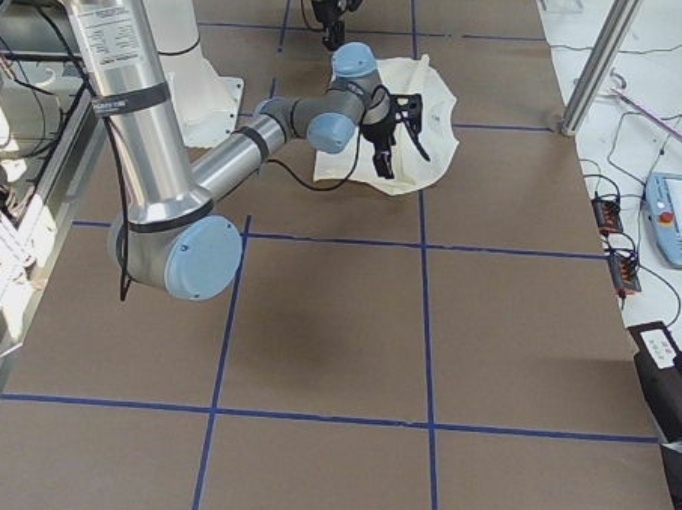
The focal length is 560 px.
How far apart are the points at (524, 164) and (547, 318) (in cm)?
43.6
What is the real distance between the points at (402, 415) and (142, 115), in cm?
68.6
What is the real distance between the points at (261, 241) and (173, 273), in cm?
53.6
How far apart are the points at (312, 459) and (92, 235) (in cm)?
69.7
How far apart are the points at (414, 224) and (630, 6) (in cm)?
62.0
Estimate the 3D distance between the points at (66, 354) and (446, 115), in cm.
107.6
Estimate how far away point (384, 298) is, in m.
1.159
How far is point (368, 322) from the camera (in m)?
1.125
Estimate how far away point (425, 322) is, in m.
1.126
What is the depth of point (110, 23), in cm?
61.1
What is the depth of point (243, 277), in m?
1.186
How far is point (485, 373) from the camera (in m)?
1.062
